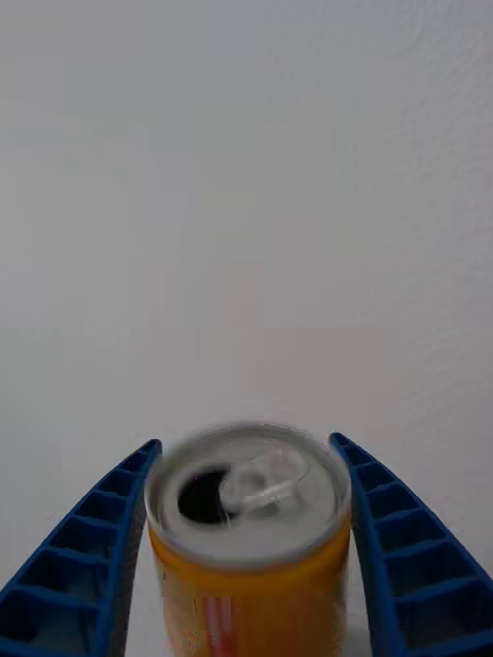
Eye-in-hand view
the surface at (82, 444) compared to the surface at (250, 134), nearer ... The surface at (250, 134)
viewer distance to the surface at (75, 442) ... 35.2 centimetres
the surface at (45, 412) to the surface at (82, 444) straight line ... 4.4 centimetres
